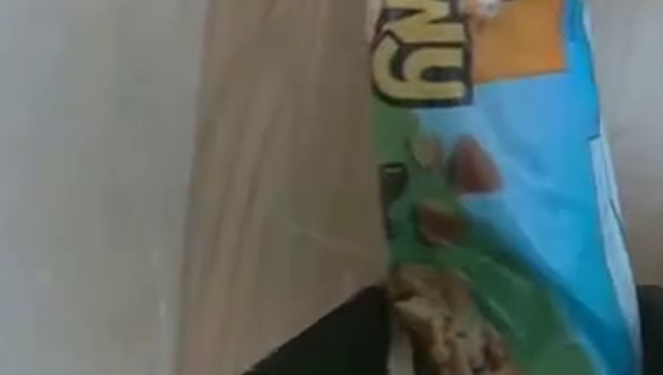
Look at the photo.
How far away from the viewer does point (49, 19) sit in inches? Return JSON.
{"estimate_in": 4.4}

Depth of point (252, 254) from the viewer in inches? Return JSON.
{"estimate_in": 4.4}

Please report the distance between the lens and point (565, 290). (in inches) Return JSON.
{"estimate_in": 3.2}

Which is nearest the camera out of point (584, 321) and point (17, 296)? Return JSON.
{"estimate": "point (584, 321)"}

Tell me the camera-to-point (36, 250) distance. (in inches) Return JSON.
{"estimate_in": 4.6}

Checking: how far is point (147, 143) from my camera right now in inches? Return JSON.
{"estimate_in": 4.4}

